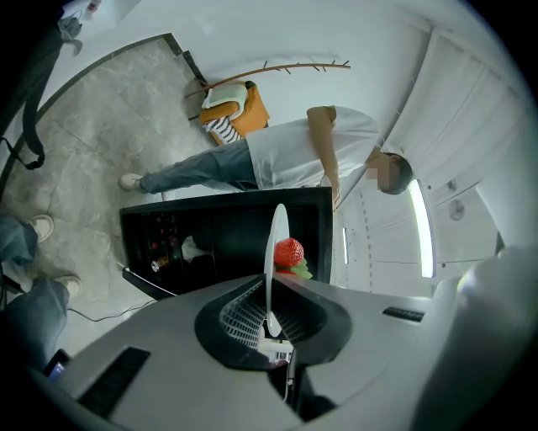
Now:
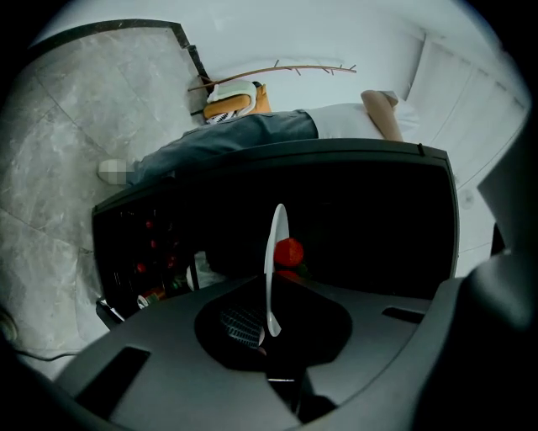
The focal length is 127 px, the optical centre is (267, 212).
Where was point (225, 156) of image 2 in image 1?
[184, 199]
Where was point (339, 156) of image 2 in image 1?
[222, 203]
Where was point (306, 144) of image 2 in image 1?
[210, 197]
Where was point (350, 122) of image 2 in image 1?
[286, 148]
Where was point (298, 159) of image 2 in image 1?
[207, 204]
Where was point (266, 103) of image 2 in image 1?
[256, 105]
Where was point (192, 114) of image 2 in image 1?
[189, 119]
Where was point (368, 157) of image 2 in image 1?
[236, 203]
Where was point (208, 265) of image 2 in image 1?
[194, 244]
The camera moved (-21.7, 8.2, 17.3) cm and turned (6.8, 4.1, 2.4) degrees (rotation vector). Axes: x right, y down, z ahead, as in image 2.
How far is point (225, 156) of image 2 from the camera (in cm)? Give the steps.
Match in image 1: (184, 199)
Lens distortion: too large to triangulate
Estimated depth ≈ 14.7 cm
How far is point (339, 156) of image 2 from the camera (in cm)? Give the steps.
Match in image 1: (222, 203)
Lens distortion: too large to triangulate
Estimated depth ≈ 12.8 cm
